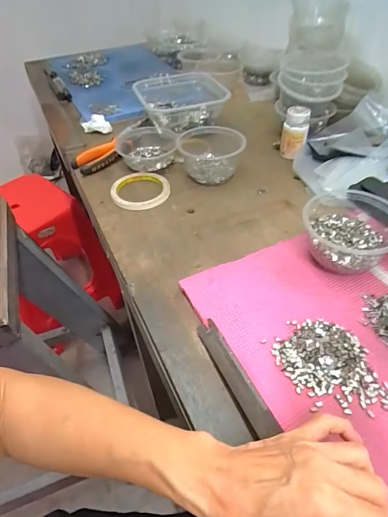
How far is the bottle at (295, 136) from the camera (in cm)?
62.9
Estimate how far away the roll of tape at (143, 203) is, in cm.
58.2
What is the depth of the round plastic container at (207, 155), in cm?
61.0
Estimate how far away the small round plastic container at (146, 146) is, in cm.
65.0
